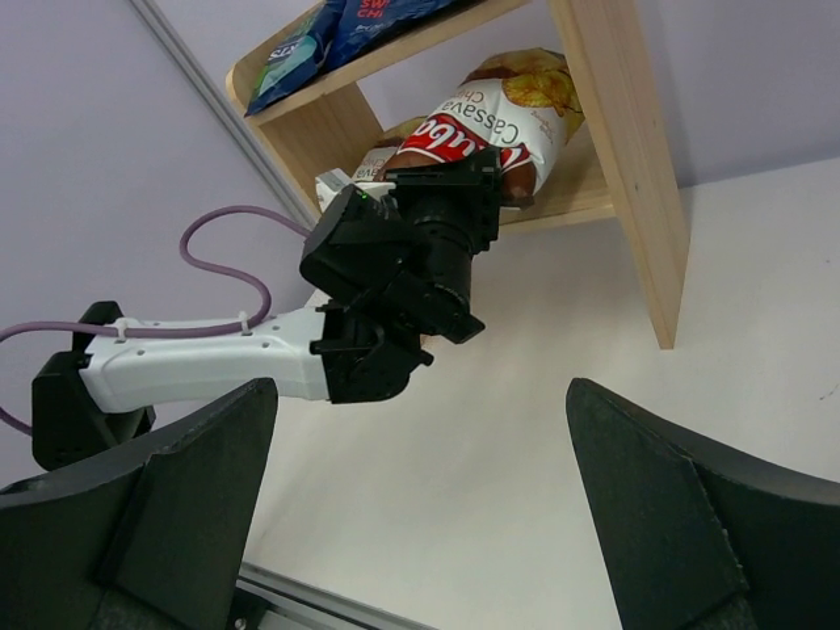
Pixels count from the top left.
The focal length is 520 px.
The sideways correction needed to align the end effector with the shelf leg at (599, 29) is 152 mm right.
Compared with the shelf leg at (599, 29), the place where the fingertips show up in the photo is lower.
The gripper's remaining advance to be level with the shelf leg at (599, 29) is 388 mm.
